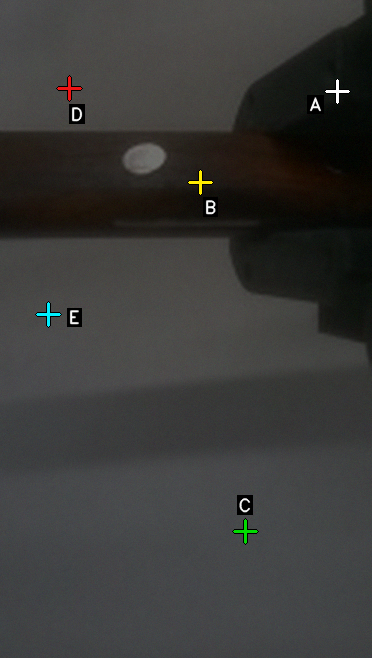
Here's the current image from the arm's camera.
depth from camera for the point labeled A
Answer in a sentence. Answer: The camera is separated from the point labeled A by 65 millimetres.
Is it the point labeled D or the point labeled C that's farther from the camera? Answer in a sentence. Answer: Comparing how far the point labeled D and the point labeled C are from the camera, the farther is the point labeled D.
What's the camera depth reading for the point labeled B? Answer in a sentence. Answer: The camera sees the point labeled B at a depth of 78 millimetres.
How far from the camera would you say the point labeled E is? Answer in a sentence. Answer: Relative to the camera, the point labeled E sits at a depth of 174 millimetres.
